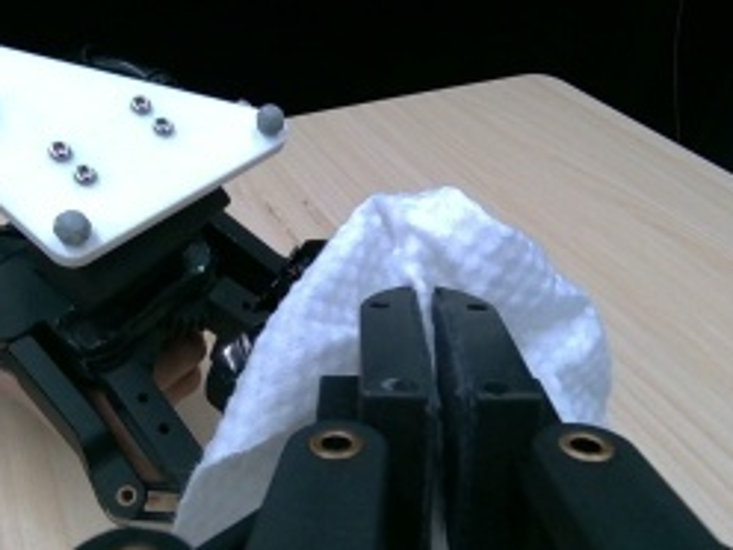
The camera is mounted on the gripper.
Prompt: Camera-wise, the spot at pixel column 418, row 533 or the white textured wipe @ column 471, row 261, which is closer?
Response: spot at pixel column 418, row 533

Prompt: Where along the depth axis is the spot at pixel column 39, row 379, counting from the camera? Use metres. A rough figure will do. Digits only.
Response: 0.16

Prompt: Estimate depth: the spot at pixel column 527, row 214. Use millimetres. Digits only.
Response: 429

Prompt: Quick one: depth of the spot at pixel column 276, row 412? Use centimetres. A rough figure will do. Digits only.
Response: 10

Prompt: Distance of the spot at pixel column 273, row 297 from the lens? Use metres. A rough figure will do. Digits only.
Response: 0.20

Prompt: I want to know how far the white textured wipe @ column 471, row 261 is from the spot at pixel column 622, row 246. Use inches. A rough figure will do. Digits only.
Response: 12

